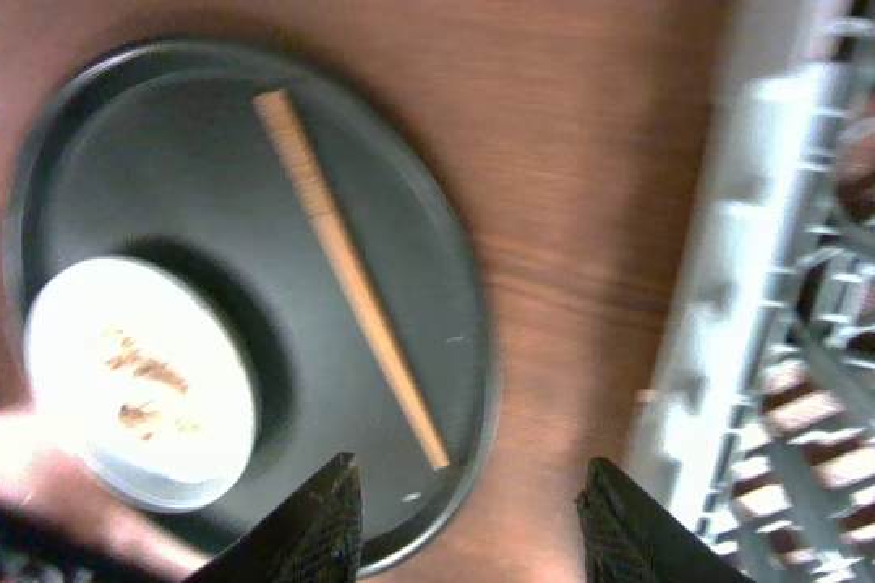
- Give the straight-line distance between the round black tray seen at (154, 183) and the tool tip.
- Around 13.0 in, I'd say.
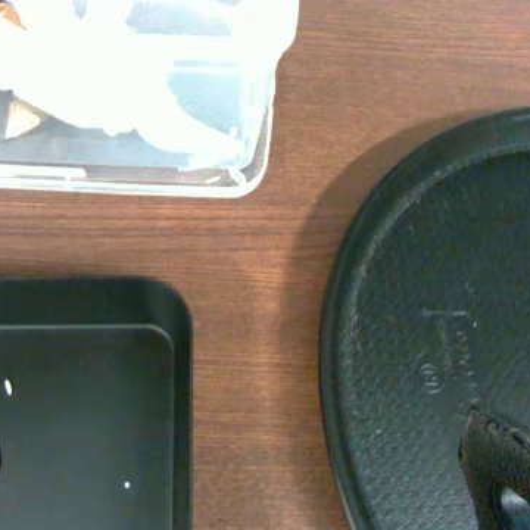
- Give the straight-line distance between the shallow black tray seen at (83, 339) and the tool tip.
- Around 6.5 in, I'd say.
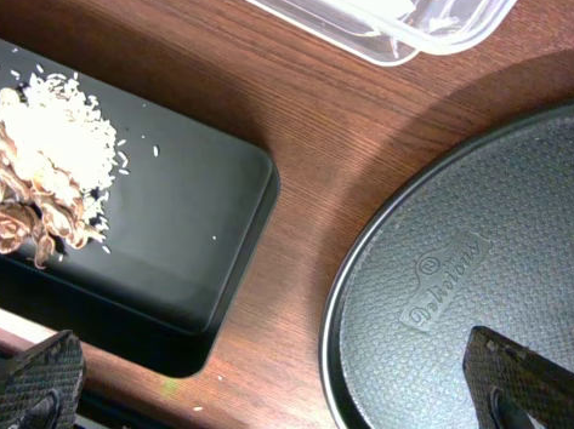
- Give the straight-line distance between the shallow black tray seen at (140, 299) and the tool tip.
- Around 9.9 in, I'd say.
